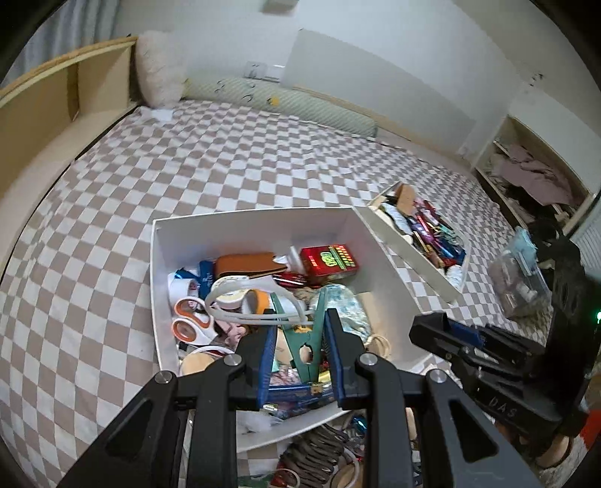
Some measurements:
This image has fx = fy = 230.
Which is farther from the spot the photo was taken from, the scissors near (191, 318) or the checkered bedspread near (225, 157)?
the checkered bedspread
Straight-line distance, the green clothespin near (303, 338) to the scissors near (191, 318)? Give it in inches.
7.8 inches
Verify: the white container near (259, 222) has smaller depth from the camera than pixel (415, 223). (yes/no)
yes
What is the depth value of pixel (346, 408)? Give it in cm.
6.8 centimeters
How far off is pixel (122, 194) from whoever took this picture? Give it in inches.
14.1 inches
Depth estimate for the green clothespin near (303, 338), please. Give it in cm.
11.8 centimeters
